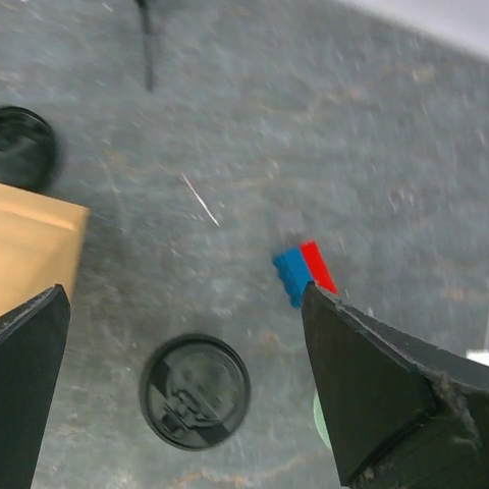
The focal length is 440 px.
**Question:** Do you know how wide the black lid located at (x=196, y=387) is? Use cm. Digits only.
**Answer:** 8.6

